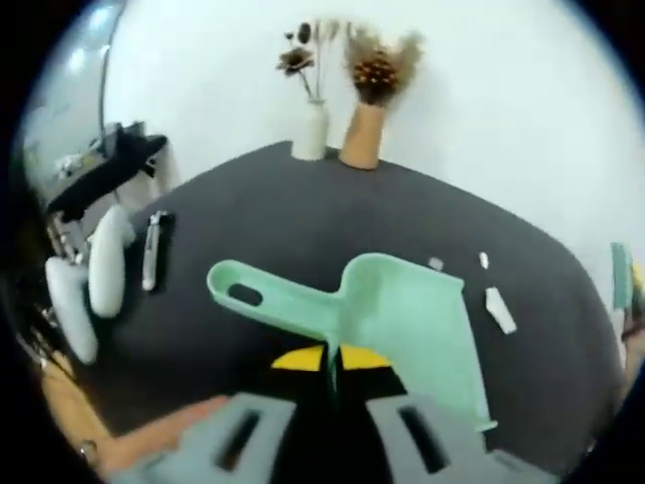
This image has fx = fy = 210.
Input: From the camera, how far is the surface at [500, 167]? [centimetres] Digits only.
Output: 43.4
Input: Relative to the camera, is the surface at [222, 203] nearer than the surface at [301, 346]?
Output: nope
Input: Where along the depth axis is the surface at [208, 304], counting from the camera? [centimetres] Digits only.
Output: 13.6
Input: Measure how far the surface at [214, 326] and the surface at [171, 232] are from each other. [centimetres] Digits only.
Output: 13.5
